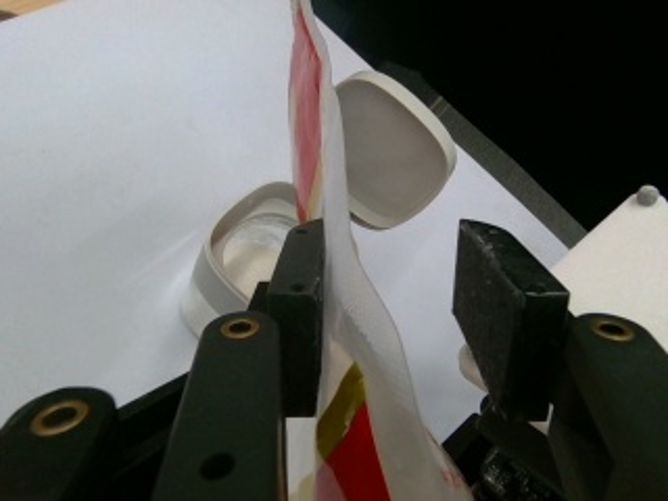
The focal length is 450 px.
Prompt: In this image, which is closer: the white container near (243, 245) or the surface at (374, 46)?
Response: the white container near (243, 245)

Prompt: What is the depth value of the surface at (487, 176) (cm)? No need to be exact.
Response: 48 centimetres

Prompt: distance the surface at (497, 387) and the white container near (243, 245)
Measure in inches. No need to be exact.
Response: 8 inches

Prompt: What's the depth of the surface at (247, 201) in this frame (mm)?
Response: 243 millimetres

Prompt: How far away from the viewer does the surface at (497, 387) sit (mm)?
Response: 83 millimetres

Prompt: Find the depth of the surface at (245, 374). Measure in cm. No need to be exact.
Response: 6 centimetres

